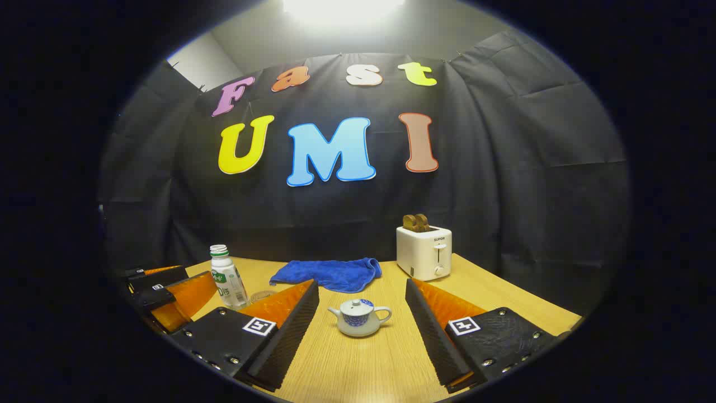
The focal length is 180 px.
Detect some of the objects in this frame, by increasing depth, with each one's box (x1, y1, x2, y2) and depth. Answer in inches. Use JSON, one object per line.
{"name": "white blue teapot", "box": [328, 299, 392, 336], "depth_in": 9.0}
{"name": "white plastic bottle", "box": [210, 245, 248, 310], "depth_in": 9.2}
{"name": "white toaster", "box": [396, 226, 452, 281], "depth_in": 17.1}
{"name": "blue towel", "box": [270, 258, 381, 293], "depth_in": 19.4}
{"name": "yellow letter U", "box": [218, 115, 274, 174], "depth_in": 24.8}
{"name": "blue letter M", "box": [287, 118, 376, 186], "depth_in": 26.4}
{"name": "brown letter I", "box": [399, 113, 439, 172], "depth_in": 28.0}

